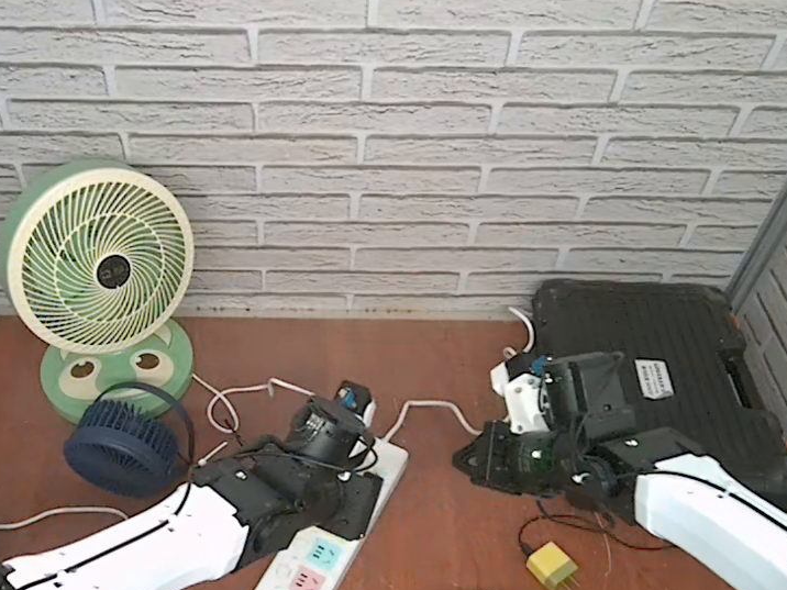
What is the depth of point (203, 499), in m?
0.609
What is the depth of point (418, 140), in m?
1.034
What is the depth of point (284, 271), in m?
1.203
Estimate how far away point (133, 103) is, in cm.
99.3
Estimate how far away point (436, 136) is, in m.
1.033
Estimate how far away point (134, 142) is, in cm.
103.7
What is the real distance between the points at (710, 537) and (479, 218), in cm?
66.3
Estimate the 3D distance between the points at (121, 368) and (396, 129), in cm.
49.4
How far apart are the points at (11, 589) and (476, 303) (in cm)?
93.7
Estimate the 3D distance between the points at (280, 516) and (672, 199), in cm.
80.1
